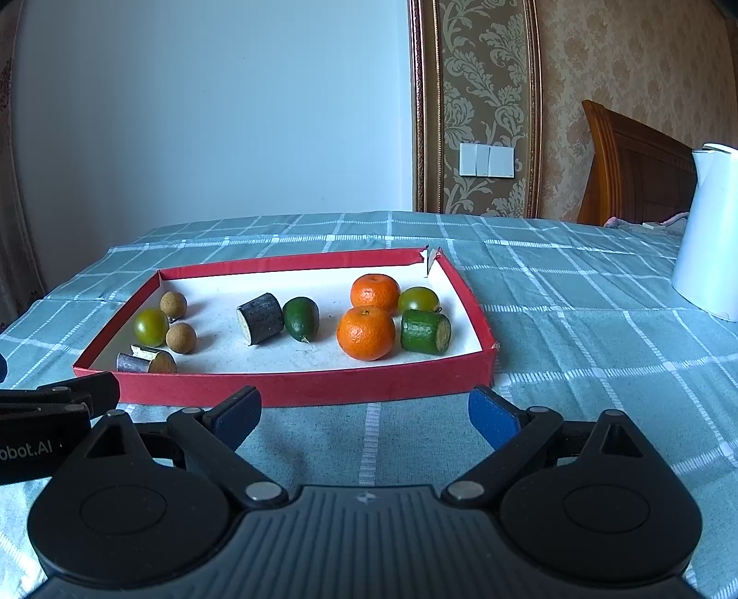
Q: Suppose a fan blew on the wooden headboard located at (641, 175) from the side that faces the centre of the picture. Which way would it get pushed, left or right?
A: Right
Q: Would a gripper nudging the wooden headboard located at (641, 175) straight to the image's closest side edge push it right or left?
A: Right
